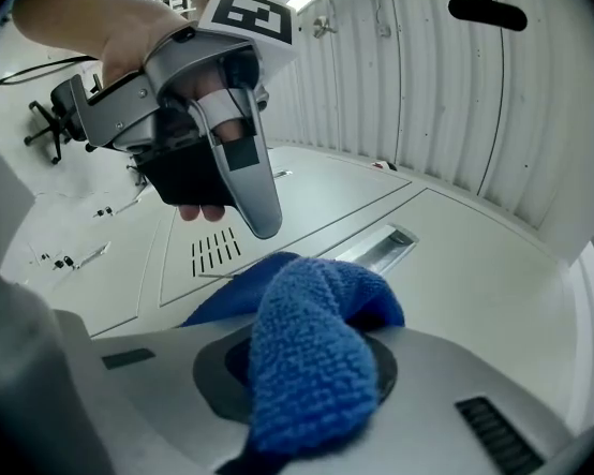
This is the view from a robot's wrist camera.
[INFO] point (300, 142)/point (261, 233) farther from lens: point (300, 142)
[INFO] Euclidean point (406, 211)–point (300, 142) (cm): 267.5
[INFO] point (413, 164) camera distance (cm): 109.8
